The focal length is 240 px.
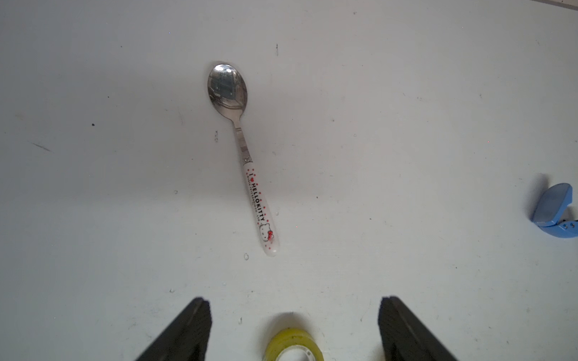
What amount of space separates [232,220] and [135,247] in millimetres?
81

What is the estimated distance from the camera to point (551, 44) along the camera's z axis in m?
0.341

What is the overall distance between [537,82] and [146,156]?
1.641ft

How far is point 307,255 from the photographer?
229mm

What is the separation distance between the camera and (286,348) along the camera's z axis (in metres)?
0.197

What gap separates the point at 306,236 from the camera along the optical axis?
232 millimetres

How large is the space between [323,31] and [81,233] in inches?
12.12

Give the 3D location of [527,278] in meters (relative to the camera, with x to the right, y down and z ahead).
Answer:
(0.262, 0.100, 0.259)

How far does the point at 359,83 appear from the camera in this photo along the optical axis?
0.275 metres

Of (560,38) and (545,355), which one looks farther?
(560,38)

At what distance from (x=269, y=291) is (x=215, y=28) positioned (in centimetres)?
26.1

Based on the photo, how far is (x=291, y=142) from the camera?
24.8 centimetres

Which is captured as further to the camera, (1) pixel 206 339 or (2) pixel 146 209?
(2) pixel 146 209

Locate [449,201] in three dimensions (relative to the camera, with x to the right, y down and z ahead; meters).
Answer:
(0.179, 0.021, 0.263)

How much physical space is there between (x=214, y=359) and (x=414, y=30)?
1.332 feet

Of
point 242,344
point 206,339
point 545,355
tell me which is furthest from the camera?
point 545,355

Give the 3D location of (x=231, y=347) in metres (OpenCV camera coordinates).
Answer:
(-0.047, 0.129, 0.206)

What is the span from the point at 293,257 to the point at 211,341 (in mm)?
92

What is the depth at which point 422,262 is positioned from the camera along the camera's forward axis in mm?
245

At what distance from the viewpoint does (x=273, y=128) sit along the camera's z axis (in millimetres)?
248

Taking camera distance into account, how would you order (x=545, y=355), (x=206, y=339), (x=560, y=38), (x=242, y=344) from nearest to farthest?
(x=206, y=339)
(x=242, y=344)
(x=545, y=355)
(x=560, y=38)

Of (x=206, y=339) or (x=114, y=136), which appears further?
(x=114, y=136)

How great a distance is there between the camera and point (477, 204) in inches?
10.53
